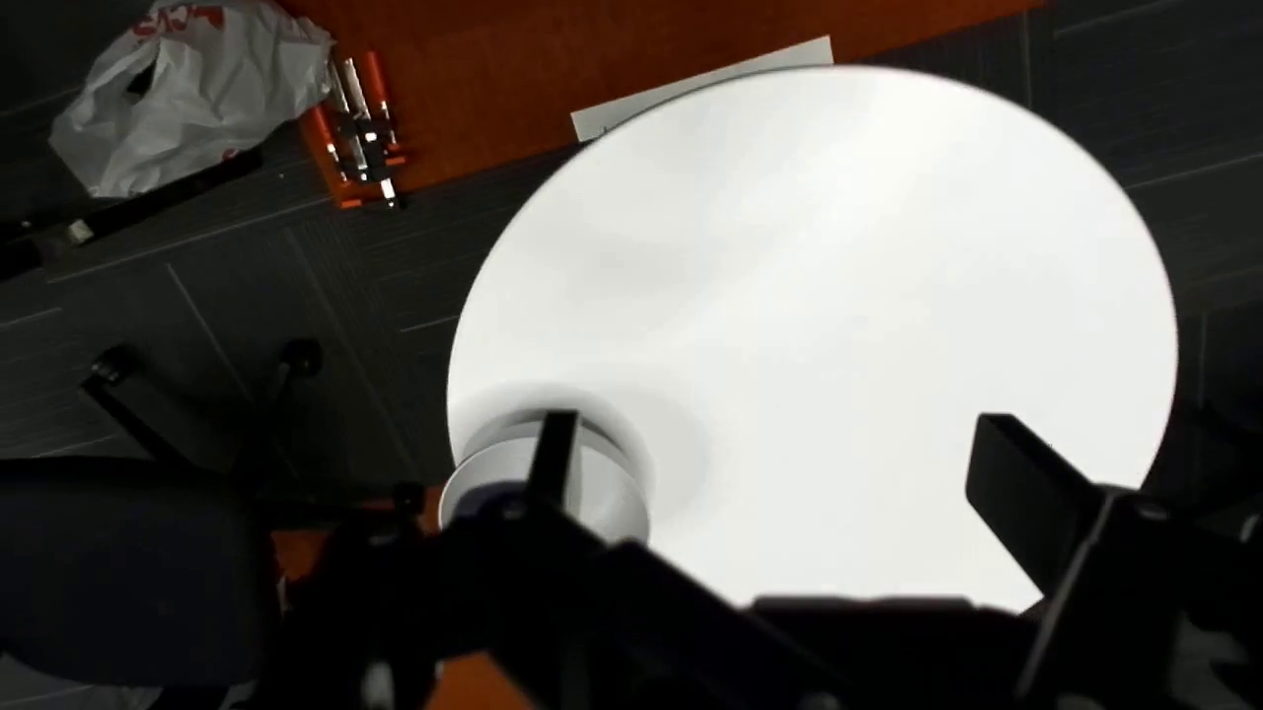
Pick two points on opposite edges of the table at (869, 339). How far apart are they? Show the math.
Physical span ≈ 56.5 cm
Endpoints: (461, 314), (1177, 358)
Apparent span = √((1177 - 461)² + (358 - 314)²) = 717 px
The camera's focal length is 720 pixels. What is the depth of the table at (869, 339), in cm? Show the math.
Distance = focal length · physical span / apparent span = 720 · 56.5 / 717 = 56.7 cm
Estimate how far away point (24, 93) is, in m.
1.189
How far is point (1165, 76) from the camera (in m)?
1.146
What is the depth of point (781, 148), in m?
0.503
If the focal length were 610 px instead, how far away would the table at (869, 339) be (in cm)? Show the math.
Distance = focal length · physical span / apparent span = 610 · 56.5 / 717 = 48.1 cm
